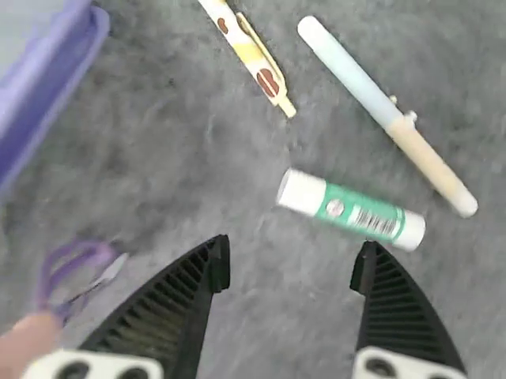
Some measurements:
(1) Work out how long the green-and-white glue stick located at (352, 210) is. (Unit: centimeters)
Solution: 8.9 centimeters.
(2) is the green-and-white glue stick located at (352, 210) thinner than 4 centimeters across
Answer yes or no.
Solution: Yes.
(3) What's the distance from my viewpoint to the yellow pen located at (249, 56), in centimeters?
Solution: 20.0 centimeters.
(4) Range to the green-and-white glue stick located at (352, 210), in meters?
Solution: 0.202 meters.
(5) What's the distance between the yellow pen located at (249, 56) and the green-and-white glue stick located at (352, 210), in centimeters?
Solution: 10.4 centimeters.
